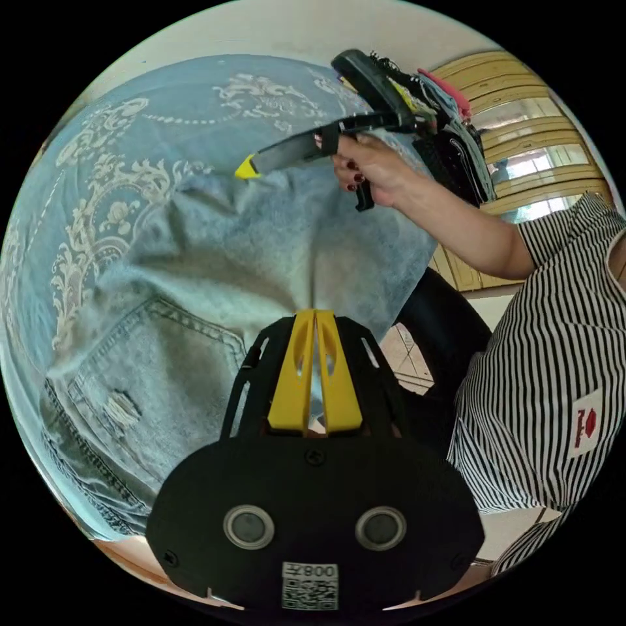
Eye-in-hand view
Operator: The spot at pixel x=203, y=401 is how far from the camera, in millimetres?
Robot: 207 millimetres.
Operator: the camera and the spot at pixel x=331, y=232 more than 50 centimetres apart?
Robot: No.
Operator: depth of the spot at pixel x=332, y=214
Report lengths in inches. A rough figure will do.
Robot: 13 inches.
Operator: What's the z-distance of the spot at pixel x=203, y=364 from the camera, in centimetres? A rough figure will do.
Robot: 22 centimetres.
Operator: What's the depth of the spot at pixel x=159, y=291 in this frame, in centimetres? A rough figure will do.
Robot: 18 centimetres.
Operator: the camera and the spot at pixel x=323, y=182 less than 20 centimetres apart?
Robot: No.
